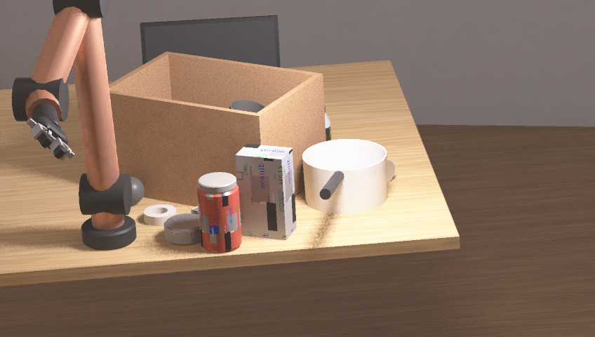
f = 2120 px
[request] How much distance separates the camera from the surface at (201,107) (cm)?
[reply] 420 cm
[request] For this image, determine the depth of the box at pixel (266,191). Give it in cm.
[reply] 410 cm
[request] Guess how far the surface at (162,218) is from the lens. Give it in cm.
[reply] 421 cm
[request] Please tell me the depth of the pot at pixel (345,176) as seen from the camera. Give it in cm.
[reply] 419 cm
[request] Estimate depth: the surface at (76,86). Give it in cm.
[reply] 400 cm
[request] Does the surface at (99,184) lie beyond 700 cm of the camera? Yes or no?
[reply] no
[request] How far away from the viewer does the jar at pixel (219,212) sit (cm)?
[reply] 405 cm
